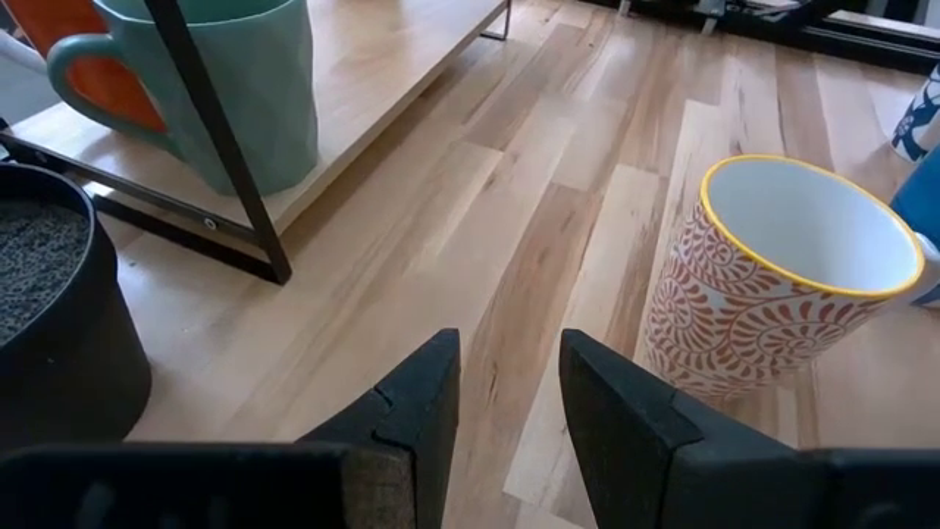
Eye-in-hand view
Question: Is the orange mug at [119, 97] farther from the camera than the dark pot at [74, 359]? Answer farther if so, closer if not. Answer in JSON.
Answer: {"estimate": "farther"}

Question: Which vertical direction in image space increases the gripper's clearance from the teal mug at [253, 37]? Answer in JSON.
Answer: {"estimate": "down"}

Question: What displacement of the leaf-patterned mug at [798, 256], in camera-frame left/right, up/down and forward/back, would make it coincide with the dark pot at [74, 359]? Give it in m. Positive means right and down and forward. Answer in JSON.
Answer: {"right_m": -0.309, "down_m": 0.040, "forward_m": -0.058}

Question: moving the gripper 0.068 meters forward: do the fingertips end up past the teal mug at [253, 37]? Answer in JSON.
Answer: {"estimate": false}

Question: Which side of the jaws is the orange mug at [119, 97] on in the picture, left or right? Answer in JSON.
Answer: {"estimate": "left"}

